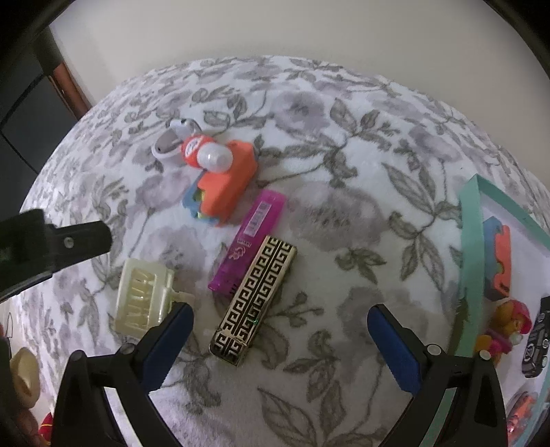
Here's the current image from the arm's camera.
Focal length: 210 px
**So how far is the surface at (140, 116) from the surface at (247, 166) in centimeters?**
Roughly 27.2 cm in a straight line.

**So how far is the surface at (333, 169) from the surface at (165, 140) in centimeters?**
Roughly 17.9 cm in a straight line.

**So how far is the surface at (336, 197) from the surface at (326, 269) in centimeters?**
Roughly 5.6 cm in a straight line.

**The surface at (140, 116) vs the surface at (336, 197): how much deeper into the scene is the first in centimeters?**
9.4 cm farther.

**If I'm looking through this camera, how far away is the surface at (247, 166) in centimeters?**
15.3 cm, roughly.

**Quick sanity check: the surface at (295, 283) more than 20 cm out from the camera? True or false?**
false

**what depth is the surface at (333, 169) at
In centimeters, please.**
That's 16.5 cm.

